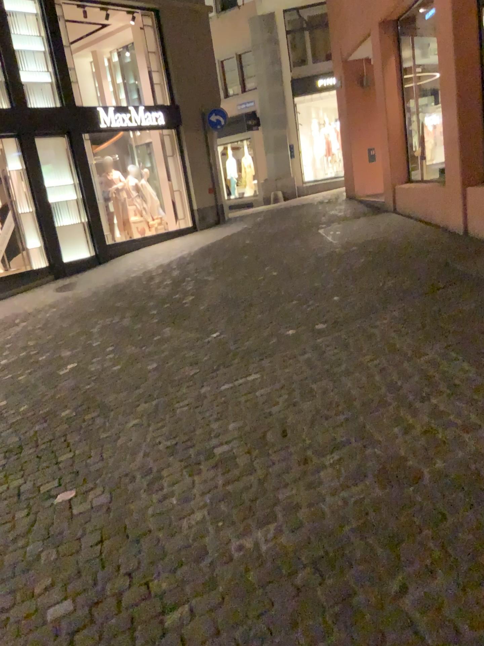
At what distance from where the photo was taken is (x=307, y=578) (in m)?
1.87

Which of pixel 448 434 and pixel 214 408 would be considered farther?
pixel 214 408

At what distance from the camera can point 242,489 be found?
2504 millimetres

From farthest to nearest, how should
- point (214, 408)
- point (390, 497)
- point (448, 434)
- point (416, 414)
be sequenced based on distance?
point (214, 408) > point (416, 414) > point (448, 434) > point (390, 497)

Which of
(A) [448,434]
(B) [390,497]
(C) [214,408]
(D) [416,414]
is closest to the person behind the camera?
(B) [390,497]

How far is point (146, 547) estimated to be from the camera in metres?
2.25

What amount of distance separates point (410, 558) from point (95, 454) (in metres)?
2.04

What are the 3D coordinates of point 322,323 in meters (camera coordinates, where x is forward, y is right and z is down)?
(4.55, 0.69, 0.06)

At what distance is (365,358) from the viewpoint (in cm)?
366

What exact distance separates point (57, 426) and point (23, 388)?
1.33m

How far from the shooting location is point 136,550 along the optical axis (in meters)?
2.25

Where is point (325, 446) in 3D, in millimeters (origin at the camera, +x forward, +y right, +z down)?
(2701, 424, 657)

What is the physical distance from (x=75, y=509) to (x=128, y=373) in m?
2.04

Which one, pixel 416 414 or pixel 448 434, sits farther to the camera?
pixel 416 414

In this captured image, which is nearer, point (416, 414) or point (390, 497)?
point (390, 497)

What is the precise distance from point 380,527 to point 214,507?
0.76 meters

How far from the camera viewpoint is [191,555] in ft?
6.99

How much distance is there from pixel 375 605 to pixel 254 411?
1692mm

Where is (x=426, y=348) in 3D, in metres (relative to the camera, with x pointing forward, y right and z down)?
(3.57, 1.23, 0.21)

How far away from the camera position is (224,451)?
9.53 ft

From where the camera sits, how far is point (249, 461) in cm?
273

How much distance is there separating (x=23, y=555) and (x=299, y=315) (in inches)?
123

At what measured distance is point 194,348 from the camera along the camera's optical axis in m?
4.86
